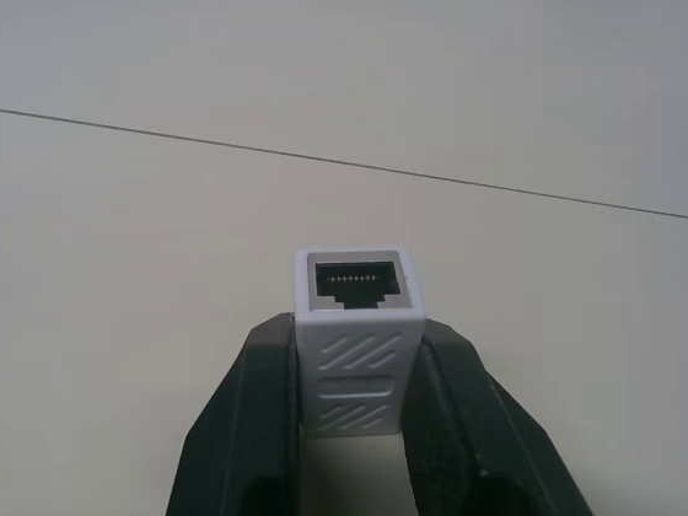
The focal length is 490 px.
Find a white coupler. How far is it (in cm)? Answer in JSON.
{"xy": [356, 332], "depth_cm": 7.8}
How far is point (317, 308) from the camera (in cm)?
7.7
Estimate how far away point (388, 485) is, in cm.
9.2
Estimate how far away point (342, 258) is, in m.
0.083
